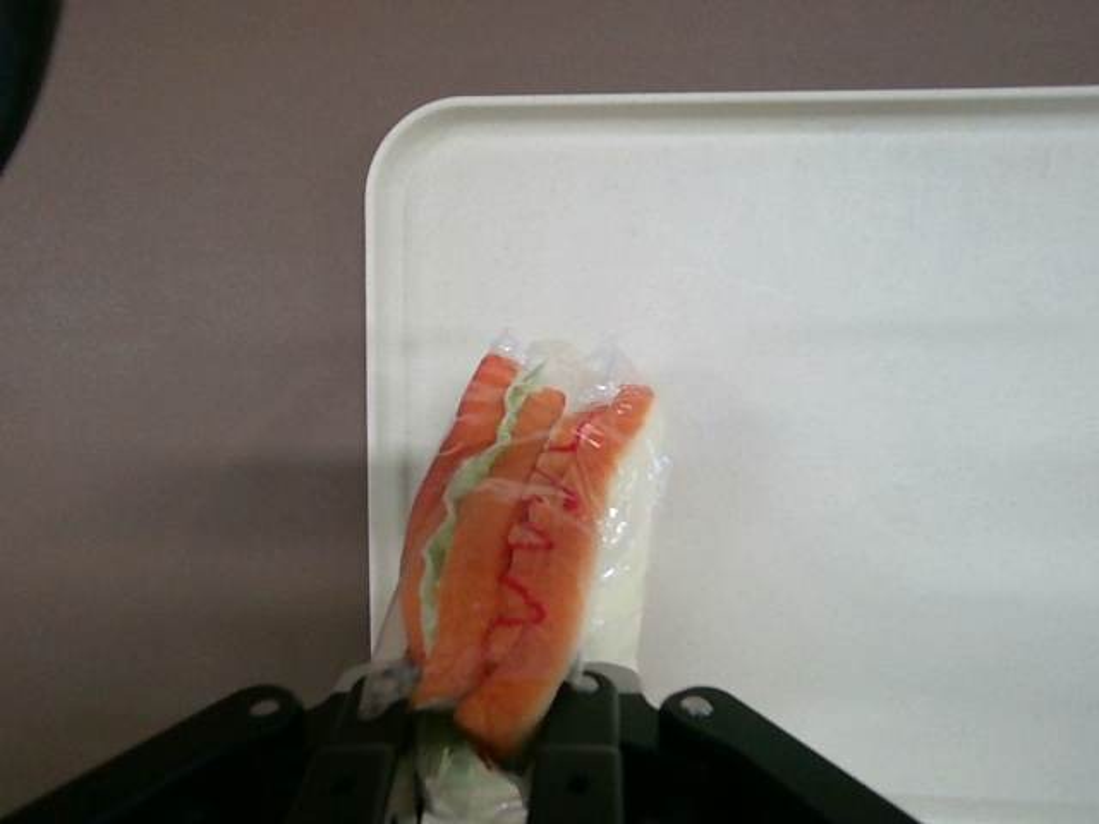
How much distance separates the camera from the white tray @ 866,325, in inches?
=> 9.1 inches or so.
